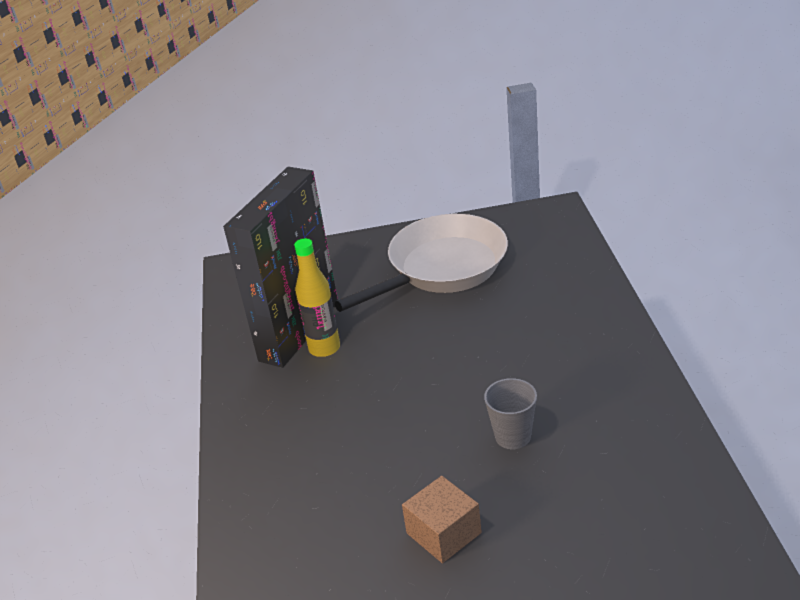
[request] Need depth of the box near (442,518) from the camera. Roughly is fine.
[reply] 1.4 meters
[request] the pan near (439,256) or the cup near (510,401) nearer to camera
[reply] the cup
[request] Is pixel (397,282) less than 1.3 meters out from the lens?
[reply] no
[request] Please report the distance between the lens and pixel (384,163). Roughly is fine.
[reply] 3.8 meters
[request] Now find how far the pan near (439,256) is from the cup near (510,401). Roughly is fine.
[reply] 0.5 meters
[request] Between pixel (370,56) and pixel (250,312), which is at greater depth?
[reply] pixel (370,56)
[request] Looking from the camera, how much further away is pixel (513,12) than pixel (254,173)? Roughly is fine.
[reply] 1.0 meters
